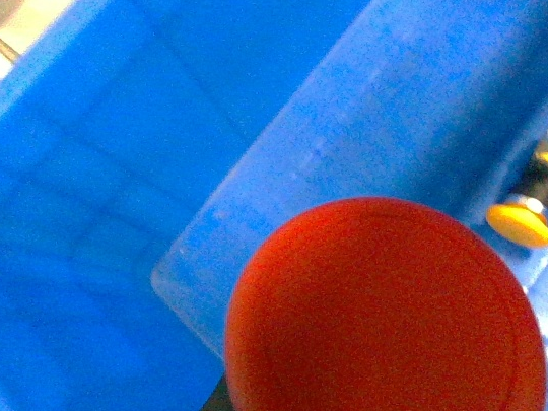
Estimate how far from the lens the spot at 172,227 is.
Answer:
29.7 centimetres
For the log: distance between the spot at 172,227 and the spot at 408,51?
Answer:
22.3 centimetres
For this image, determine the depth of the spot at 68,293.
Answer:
20.9 centimetres
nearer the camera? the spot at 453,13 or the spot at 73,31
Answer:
the spot at 73,31
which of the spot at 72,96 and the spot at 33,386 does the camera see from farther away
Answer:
the spot at 72,96
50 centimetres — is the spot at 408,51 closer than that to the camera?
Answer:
yes
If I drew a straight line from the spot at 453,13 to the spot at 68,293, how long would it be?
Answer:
32.7 centimetres
